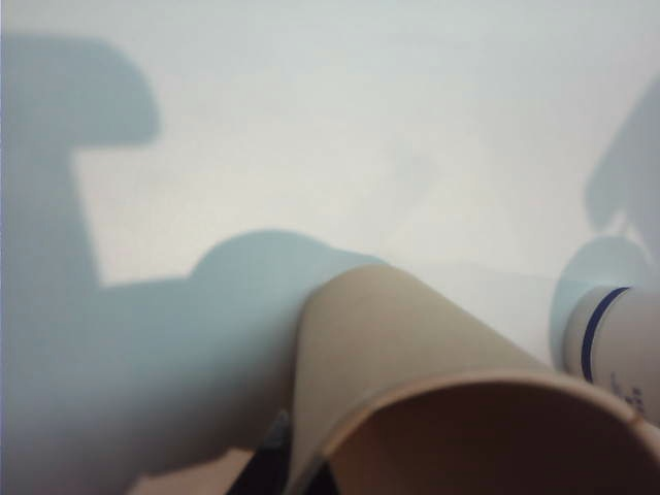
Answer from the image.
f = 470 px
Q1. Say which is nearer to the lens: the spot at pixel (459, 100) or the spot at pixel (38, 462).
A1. Comparing the spot at pixel (459, 100) and the spot at pixel (38, 462), the smaller distance from the camera belongs to the spot at pixel (38, 462).

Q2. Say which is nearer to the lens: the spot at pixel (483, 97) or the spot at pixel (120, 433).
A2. Comparing the spot at pixel (483, 97) and the spot at pixel (120, 433), the smaller distance from the camera belongs to the spot at pixel (120, 433).

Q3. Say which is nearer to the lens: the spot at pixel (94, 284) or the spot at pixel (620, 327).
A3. Comparing the spot at pixel (94, 284) and the spot at pixel (620, 327), the smaller distance from the camera belongs to the spot at pixel (94, 284).

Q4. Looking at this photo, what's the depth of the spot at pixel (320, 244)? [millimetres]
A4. From where the picture was taken, the spot at pixel (320, 244) is about 171 millimeters away.

